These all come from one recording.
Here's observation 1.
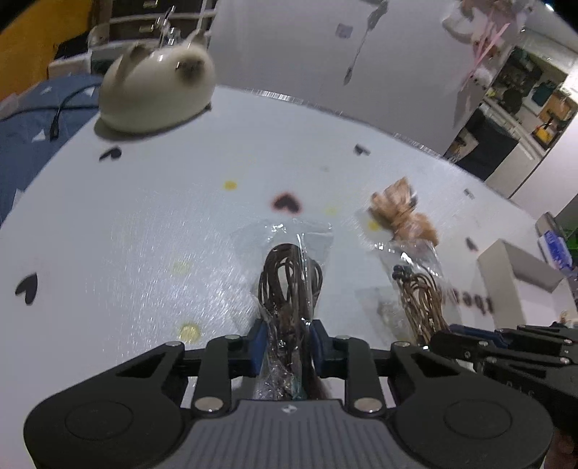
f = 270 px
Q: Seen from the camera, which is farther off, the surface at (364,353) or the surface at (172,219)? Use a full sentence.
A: Comparing how far the surface at (364,353) and the surface at (172,219) are from the camera, the farther is the surface at (172,219).
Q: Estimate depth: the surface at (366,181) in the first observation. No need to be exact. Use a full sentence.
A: The scene depth at the surface at (366,181) in the first observation is 341mm.
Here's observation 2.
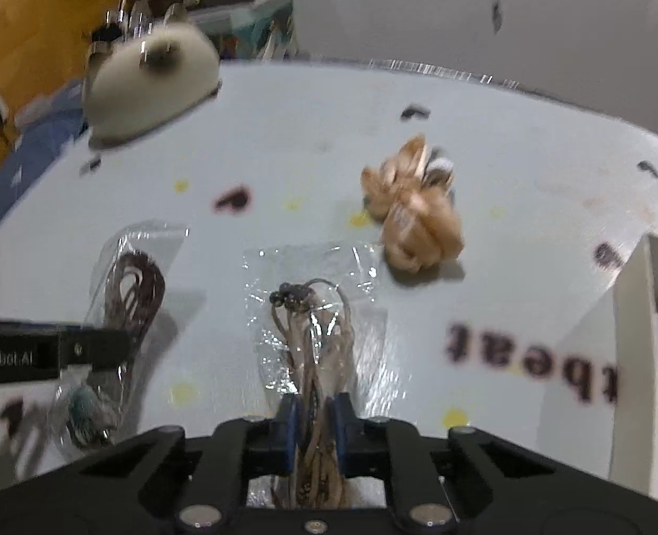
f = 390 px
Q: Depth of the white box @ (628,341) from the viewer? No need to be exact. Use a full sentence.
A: The z-distance from the camera to the white box @ (628,341) is 177mm.
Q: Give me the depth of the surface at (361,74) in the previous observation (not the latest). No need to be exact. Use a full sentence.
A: From where the picture was taken, the surface at (361,74) in the previous observation (not the latest) is about 831mm away.
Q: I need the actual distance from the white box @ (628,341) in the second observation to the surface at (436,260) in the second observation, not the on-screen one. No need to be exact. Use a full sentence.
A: In the real scene, the white box @ (628,341) in the second observation and the surface at (436,260) in the second observation are separated by 130mm, point to point.
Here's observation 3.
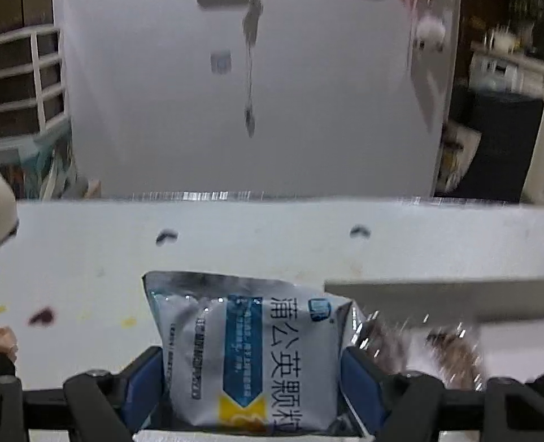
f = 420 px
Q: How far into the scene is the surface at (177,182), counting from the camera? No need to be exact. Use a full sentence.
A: The camera is separated from the surface at (177,182) by 1275mm.
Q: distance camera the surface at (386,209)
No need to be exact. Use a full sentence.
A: The depth of the surface at (386,209) is 615mm.
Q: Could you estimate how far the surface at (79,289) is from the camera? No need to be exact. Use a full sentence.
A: The scene depth at the surface at (79,289) is 439mm.
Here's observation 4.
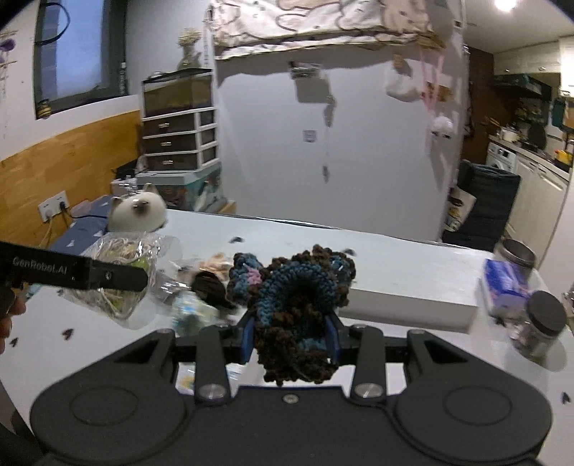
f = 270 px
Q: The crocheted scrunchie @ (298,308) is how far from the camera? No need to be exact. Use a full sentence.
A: The crocheted scrunchie @ (298,308) appears at a camera distance of 116mm.
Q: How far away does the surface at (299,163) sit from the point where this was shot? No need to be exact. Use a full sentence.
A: The distance between the lens and the surface at (299,163) is 1216mm.
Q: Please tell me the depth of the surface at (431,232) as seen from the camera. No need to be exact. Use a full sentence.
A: The surface at (431,232) has a depth from the camera of 1193mm.
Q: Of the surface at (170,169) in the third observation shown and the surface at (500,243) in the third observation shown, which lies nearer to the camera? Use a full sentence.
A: For the surface at (170,169) in the third observation shown versus the surface at (500,243) in the third observation shown, closer to the camera is the surface at (500,243) in the third observation shown.
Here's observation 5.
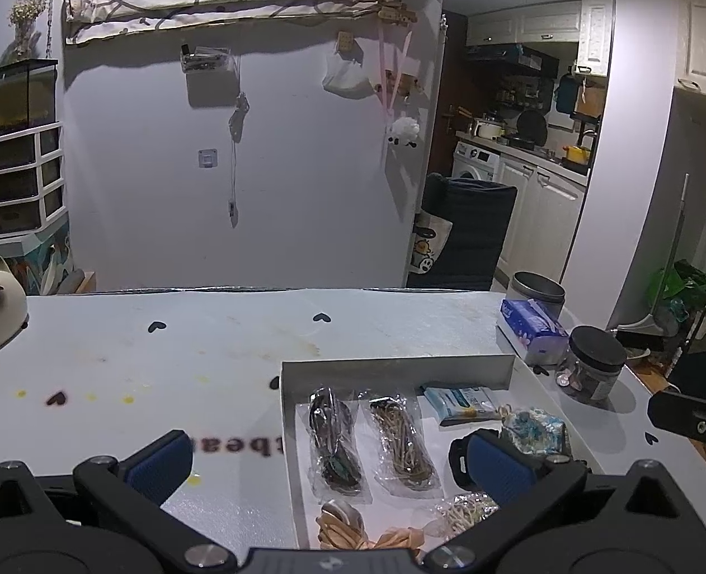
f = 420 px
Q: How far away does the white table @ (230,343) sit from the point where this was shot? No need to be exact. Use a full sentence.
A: From the viewpoint of this photo, the white table @ (230,343) is 566mm away.
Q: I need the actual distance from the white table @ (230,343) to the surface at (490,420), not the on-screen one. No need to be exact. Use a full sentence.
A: The 3D distance between the white table @ (230,343) and the surface at (490,420) comes to 365mm.
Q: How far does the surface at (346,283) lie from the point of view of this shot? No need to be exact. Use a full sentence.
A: In this image, the depth of the surface at (346,283) is roughly 1435mm.
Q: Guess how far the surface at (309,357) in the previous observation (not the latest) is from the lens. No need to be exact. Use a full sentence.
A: The picture puts the surface at (309,357) in the previous observation (not the latest) at a depth of 106mm.
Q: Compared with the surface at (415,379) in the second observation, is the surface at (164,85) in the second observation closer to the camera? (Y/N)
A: N
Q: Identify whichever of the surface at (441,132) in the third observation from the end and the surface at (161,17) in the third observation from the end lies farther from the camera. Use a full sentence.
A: Checking the surface at (441,132) in the third observation from the end against the surface at (161,17) in the third observation from the end, the farther from the camera turns out to be the surface at (441,132) in the third observation from the end.
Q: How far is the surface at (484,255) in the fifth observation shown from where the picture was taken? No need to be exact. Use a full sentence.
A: Seen from the camera, the surface at (484,255) in the fifth observation shown lies at a depth of 1570mm.
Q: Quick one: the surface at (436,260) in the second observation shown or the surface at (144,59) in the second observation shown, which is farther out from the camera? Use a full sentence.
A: When the surface at (144,59) in the second observation shown and the surface at (436,260) in the second observation shown are compared by camera distance, the farther is the surface at (144,59) in the second observation shown.
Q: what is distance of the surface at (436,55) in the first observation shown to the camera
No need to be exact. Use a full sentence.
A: Relative to the camera, the surface at (436,55) in the first observation shown sits at a depth of 689mm.
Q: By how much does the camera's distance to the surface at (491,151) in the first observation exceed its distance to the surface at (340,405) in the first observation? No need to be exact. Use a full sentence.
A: The additional distance from the camera to the surface at (491,151) in the first observation, beyond the surface at (340,405) in the first observation, is 972mm.
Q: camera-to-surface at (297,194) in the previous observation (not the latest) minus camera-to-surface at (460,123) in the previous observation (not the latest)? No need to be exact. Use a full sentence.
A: Taking the surface at (460,123) in the previous observation (not the latest) as the reference, the surface at (297,194) in the previous observation (not the latest) is farther away by 404mm.
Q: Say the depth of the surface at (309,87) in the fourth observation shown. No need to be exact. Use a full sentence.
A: The distance between the camera and the surface at (309,87) in the fourth observation shown comes out to 1001mm.
